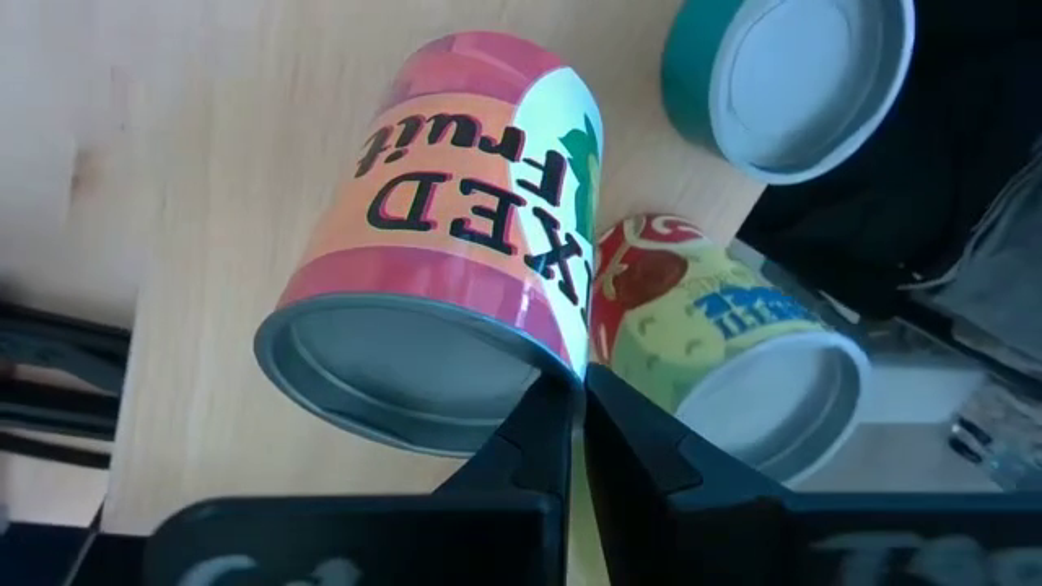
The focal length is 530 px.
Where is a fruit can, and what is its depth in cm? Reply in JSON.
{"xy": [458, 244], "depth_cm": 8.9}
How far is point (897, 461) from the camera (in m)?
2.010
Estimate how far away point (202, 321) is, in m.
0.183
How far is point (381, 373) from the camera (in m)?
0.119
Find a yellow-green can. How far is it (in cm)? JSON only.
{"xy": [733, 349], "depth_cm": 13.9}
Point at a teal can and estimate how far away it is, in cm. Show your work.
Location: (790, 74)
Edges: (663, 92), (899, 92)
Apparent size = 899 − 663 = 236 px
Physical size ≈ 7.2 cm
Depth = focal length × physical size / apparent size = 530 × 7.2 / 236 = 16.2 cm
